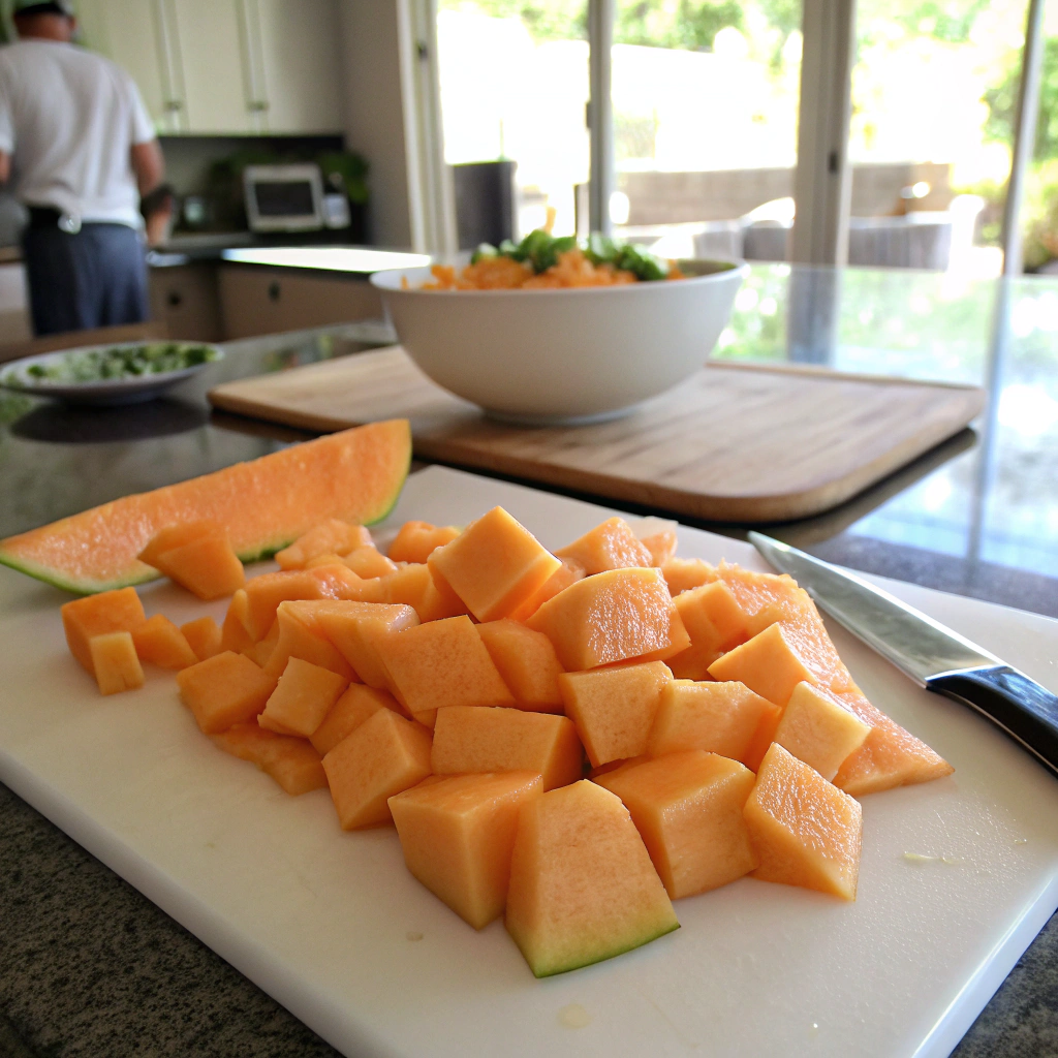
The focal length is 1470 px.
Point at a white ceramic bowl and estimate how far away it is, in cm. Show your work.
Position in the image: (562, 341)
Endpoints: (403, 344), (717, 335)
Size in pixels = sqrt((717 - 403)^2 + (344 - 335)^2) = 314 px
Physical size ≈ 20.8 cm
Distance = focal length * physical size / size in pixels = 1470 * 20.8 / 314 = 97.4 cm
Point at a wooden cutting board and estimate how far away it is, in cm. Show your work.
Position in the image: (659, 441)
Endpoints: (210, 399), (951, 436)
Size in pixels = sqrt((951 - 210)^2 + (436 - 399)^2) = 742 px
Physical size ≈ 50.3 cm
Distance = focal length * physical size / size in pixels = 1470 * 50.3 / 742 = 99.7 cm
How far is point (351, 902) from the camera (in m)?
0.604
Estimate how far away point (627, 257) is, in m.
0.993
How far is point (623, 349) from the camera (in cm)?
96.0
